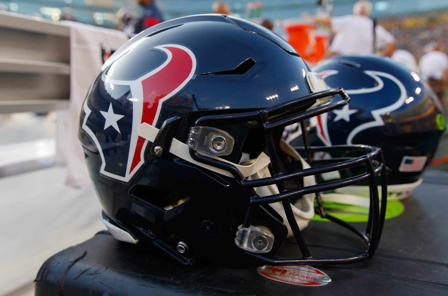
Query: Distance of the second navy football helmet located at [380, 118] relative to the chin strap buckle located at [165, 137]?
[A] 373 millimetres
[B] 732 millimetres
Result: A
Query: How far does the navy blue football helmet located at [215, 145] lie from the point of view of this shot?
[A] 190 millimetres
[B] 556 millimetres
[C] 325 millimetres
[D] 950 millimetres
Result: B
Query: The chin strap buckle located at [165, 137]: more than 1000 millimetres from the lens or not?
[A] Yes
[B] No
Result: B
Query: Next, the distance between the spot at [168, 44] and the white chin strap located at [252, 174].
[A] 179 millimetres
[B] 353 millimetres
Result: A
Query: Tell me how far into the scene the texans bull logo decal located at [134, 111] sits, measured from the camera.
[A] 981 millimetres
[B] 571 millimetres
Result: B
